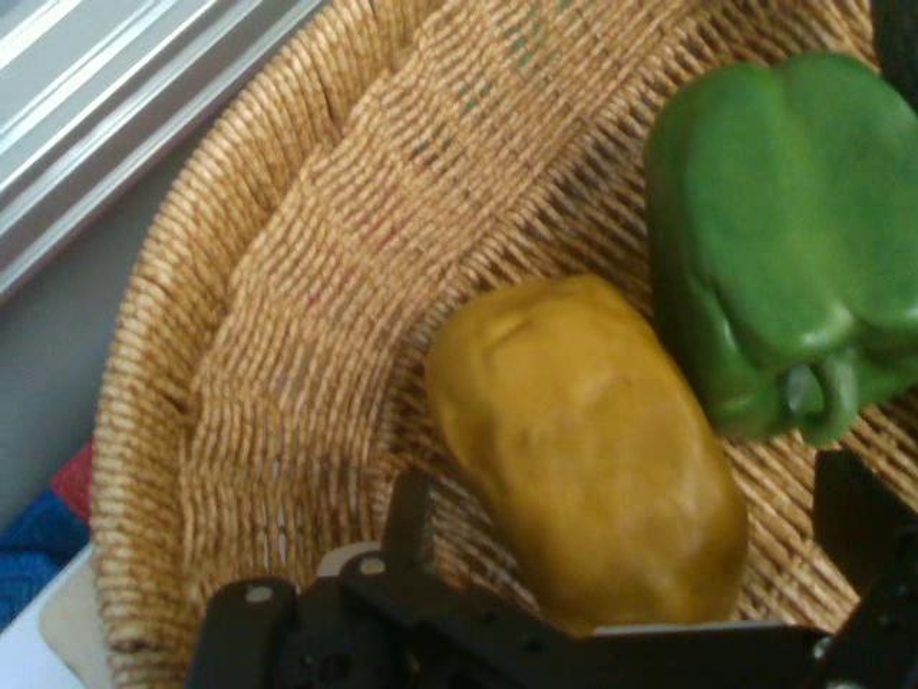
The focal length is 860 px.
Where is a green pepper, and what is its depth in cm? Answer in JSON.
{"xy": [782, 230], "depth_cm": 18.4}
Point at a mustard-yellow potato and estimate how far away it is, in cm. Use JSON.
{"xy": [588, 447], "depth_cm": 18.2}
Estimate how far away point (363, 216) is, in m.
0.23
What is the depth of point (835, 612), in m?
0.22
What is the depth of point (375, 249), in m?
0.23
